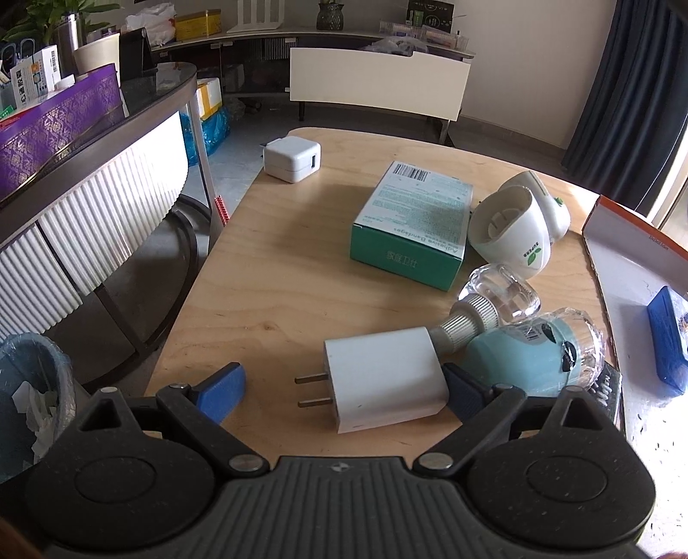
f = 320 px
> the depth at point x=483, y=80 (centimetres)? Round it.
115 cm or so.
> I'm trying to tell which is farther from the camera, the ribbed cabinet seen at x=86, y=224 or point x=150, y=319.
Probably point x=150, y=319.
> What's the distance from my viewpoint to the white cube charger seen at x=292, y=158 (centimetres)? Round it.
Close to 25 cm.
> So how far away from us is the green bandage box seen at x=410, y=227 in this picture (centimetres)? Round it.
19 cm.
